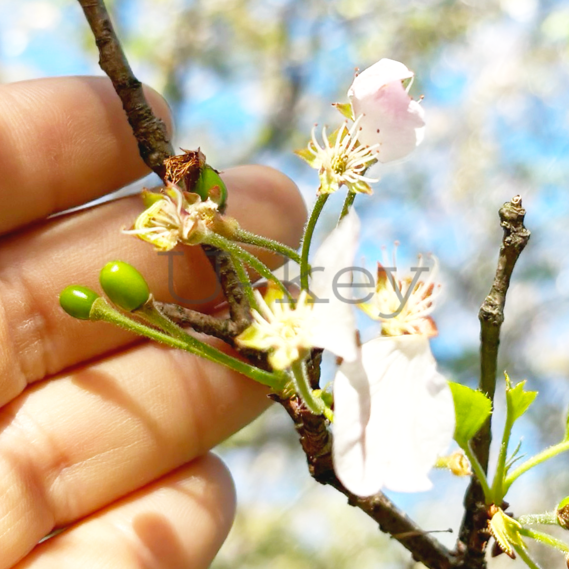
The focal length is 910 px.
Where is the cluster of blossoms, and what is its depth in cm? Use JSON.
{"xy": [289, 329], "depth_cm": 11.1}
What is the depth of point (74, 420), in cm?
16.6
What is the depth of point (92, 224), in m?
0.17
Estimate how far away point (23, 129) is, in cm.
16.1
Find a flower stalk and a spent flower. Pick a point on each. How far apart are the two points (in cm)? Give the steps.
Flower stalk: pixel (185, 345), depth ≈ 12.1 cm
Spent flower: pixel (310, 308), depth ≈ 11.3 cm
Gap across the image ≈ 1.7 cm
Depth gap = 12.1 - 11.3 = 0.8 cm
Straight-line distance = √(gap across the image² + depth gap²) = √(1.7² + 0.8²) = 1.9 cm
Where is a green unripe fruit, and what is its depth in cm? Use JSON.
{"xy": [124, 285], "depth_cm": 12.2}
